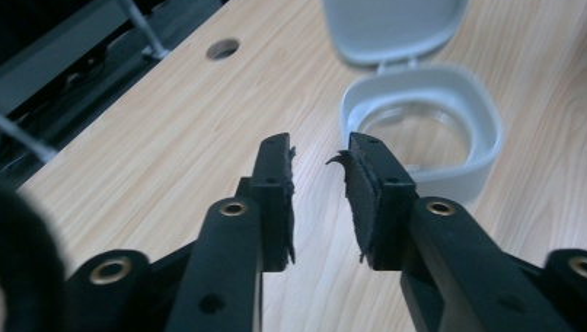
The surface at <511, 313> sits 1.9 in from the camera.
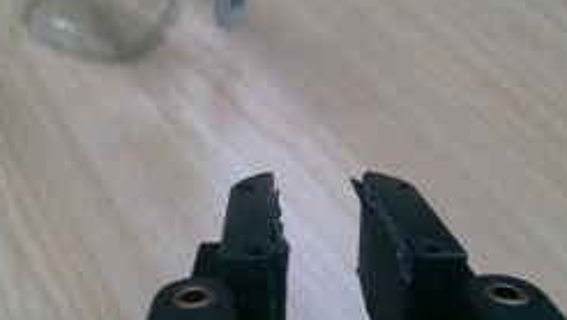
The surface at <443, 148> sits 9.6 in from the camera.
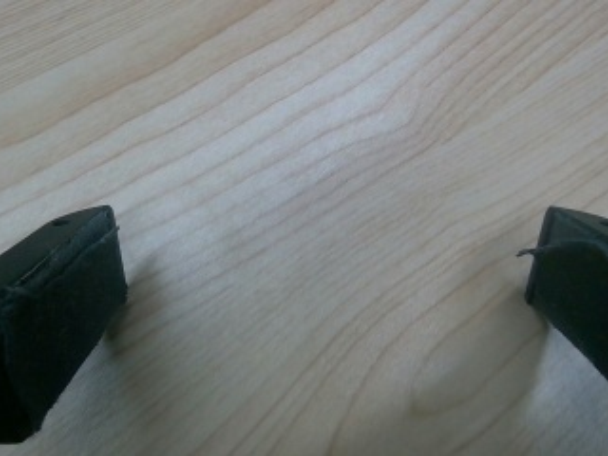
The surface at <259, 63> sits 4.9 in from the camera.
